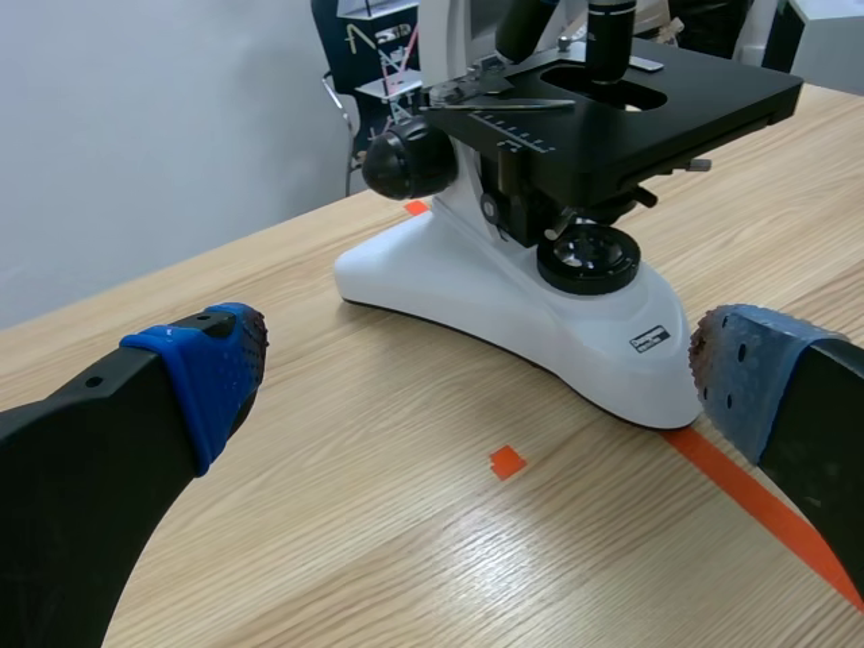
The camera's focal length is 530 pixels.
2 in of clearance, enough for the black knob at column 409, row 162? No.
